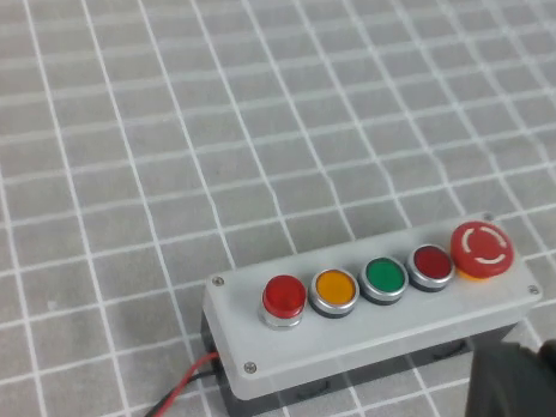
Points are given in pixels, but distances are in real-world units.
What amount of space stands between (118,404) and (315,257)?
0.157 m

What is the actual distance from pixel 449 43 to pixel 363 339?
39.6 centimetres

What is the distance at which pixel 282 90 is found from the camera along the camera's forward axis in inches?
25.77

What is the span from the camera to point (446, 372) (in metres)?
0.494

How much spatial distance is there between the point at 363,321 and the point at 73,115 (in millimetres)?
315

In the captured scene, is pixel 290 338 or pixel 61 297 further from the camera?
pixel 61 297

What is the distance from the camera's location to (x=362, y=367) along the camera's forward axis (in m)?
0.453

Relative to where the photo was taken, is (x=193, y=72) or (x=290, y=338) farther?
(x=193, y=72)

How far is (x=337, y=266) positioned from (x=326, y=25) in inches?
13.47

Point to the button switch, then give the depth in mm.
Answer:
(284, 297), 413 mm

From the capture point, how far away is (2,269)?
506 millimetres

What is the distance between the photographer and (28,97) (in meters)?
0.609

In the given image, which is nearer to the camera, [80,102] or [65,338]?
[65,338]

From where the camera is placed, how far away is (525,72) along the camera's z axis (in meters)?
0.709

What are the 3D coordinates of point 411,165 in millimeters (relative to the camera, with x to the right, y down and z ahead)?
(112, -35, 616)

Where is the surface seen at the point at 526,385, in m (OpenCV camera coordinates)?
(0.034, 0.024, 0.100)

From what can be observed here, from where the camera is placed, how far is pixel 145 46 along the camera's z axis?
26.26 inches

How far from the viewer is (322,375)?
0.424 metres
